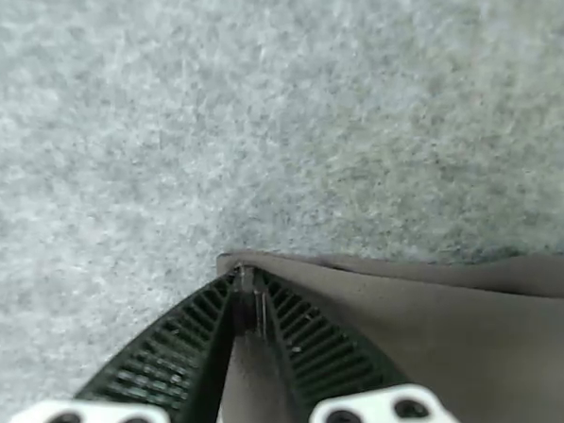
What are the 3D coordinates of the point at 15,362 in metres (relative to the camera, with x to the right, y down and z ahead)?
(-0.081, 0.046, 0.130)

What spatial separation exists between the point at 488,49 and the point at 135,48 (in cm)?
8.6

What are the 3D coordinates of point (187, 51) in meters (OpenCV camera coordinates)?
(-0.023, -0.039, 0.103)

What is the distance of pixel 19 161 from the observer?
0.110 meters

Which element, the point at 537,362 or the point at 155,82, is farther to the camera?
the point at 537,362

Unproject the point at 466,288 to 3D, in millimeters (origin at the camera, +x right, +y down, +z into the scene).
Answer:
(51, 21, 121)

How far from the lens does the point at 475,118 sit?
4.39 inches

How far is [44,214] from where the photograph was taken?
0.115 m

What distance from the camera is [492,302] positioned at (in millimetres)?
122

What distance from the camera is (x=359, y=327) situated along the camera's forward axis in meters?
0.124

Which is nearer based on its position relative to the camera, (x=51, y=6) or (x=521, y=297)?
(x=51, y=6)

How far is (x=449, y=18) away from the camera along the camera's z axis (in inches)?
4.07

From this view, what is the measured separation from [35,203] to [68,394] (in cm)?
6.3

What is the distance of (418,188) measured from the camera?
117 mm

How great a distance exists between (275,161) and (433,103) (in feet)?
0.140

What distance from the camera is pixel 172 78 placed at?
0.105 m

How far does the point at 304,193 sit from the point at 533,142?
0.061 metres

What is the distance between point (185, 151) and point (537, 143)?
0.303 feet

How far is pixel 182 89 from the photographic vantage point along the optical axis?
0.348 ft

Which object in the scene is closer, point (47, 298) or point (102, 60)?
point (102, 60)

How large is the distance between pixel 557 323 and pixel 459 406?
0.037 meters
